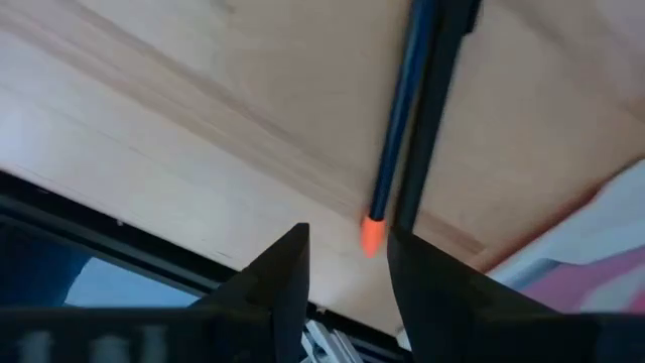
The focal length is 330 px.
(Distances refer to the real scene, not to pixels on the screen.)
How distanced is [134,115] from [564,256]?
200 millimetres

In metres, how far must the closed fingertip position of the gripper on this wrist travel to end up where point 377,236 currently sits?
0.06

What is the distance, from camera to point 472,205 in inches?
6.33

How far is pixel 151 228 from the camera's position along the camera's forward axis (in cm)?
17.5

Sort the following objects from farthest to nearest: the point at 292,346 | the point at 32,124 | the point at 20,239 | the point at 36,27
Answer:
the point at 20,239
the point at 32,124
the point at 36,27
the point at 292,346

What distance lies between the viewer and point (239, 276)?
0.07 m

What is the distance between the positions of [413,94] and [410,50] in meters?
0.02

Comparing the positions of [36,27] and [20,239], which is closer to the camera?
[36,27]

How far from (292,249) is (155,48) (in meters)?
0.09

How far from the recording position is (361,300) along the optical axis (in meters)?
0.21

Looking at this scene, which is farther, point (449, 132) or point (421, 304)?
point (449, 132)

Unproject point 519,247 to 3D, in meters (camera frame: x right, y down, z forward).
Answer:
(0.108, 0.037, 0.177)

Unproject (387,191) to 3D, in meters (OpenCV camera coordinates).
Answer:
(0.030, 0.006, 0.150)

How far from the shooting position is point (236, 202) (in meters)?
0.16

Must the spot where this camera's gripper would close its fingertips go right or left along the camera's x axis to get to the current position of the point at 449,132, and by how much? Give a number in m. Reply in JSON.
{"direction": "right", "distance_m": 0.043}

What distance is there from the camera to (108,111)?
0.14 metres

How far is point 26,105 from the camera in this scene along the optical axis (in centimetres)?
13.5

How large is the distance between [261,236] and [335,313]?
82mm

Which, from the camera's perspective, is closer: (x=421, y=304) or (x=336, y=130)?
(x=421, y=304)

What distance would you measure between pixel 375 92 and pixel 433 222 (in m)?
0.08

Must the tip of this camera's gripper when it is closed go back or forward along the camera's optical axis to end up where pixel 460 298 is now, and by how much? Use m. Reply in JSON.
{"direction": "back", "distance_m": 0.046}

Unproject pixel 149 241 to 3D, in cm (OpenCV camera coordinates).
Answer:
(-9.4, 3.4, 17.7)

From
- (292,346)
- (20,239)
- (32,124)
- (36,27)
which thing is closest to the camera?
(292,346)

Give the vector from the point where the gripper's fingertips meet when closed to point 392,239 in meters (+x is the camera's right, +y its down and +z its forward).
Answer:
(0.012, 0.001, -0.004)

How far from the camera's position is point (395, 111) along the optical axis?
12.9cm

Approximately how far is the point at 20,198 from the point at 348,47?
0.561 feet

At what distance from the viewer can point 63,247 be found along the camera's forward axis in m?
0.17
